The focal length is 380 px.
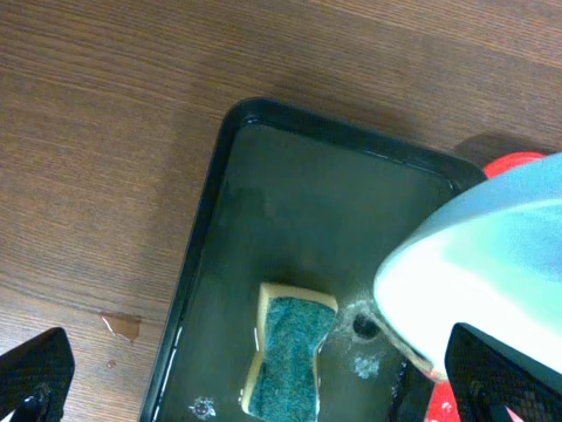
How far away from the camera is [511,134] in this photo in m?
0.308

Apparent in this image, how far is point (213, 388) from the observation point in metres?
0.290

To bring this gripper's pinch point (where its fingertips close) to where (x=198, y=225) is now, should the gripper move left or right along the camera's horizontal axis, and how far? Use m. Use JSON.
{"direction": "left", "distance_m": 0.051}

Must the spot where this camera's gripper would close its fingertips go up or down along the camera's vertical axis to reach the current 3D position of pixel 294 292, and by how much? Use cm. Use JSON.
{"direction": "down", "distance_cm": 2.5}

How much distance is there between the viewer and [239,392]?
11.48 inches

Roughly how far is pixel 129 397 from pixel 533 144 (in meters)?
0.375

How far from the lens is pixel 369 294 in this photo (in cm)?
29.8

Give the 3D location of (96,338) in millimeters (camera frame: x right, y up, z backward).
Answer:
(-142, -98, -284)

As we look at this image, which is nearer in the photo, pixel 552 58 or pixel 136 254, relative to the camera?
pixel 136 254

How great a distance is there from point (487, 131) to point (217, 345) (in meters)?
0.269

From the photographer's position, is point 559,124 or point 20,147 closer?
point 20,147

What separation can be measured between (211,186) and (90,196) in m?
0.094

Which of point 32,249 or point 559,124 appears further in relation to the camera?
point 559,124

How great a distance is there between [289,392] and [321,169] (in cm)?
16.2

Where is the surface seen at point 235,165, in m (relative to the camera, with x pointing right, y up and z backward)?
(-0.034, 0.034, -0.285)

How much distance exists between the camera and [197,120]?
0.941 ft

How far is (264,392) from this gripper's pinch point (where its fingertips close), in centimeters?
19.3

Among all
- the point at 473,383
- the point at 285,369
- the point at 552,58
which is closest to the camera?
the point at 473,383

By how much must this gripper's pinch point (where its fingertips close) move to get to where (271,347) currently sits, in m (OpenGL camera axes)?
(-0.002, -0.062, -0.171)

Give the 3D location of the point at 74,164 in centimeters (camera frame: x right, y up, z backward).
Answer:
(-15.7, 3.5, -28.0)

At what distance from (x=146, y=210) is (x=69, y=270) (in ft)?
0.246

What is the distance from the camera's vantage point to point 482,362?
83 millimetres

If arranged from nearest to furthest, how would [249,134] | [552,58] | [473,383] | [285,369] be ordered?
[473,383] → [285,369] → [249,134] → [552,58]

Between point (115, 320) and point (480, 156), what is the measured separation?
313 mm

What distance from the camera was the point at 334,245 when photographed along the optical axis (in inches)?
11.58

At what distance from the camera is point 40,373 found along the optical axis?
79 mm

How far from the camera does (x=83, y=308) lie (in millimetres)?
283
